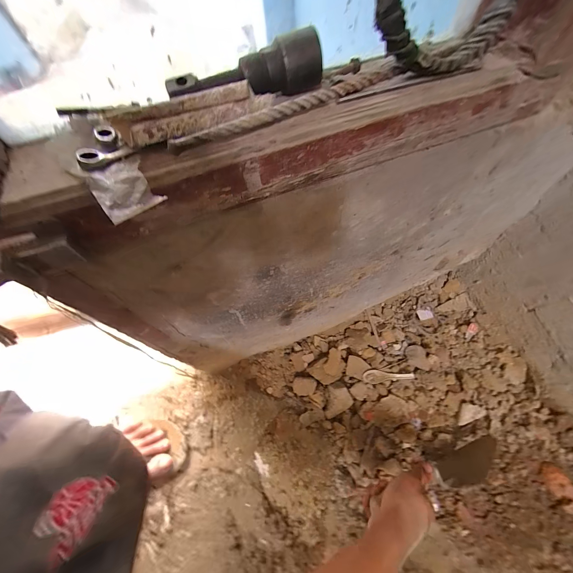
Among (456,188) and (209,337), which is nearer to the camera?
(456,188)

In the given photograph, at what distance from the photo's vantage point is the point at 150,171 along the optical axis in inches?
7.00

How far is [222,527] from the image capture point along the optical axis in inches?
17.91

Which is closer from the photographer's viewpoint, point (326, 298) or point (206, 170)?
point (206, 170)

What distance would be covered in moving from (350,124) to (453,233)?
1.132 ft

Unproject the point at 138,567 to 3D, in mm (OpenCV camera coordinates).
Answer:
(-268, 508, 447)

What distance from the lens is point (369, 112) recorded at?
19.9cm

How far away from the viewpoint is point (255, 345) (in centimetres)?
54.6

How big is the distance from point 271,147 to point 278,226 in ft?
0.27

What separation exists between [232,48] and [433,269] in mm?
532

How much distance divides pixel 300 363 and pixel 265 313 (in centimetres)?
26.1

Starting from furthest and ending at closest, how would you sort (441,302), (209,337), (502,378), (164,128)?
(441,302) > (502,378) > (209,337) > (164,128)

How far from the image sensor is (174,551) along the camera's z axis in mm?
456

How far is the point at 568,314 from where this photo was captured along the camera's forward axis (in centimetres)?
47.2

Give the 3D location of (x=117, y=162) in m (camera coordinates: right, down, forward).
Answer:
(-0.121, -0.089, 0.176)

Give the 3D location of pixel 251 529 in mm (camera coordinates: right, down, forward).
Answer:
(-64, 440, 447)

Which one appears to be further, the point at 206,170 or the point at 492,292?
the point at 492,292

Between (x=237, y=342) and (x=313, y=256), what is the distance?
26.1 cm

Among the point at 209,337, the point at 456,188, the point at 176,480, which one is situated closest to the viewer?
the point at 456,188

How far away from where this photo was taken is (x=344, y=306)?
1.822 feet

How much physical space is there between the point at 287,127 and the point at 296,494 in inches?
24.00

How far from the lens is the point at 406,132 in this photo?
0.22 m

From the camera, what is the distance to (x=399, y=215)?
0.33 metres
